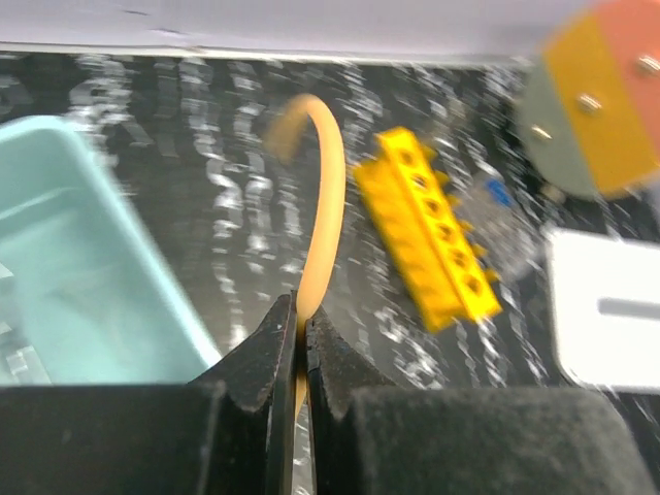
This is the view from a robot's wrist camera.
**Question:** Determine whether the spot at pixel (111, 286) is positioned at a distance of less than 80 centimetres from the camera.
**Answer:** yes

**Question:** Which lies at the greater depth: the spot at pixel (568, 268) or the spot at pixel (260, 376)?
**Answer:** the spot at pixel (568, 268)

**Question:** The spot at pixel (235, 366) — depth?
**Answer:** 8.6 centimetres

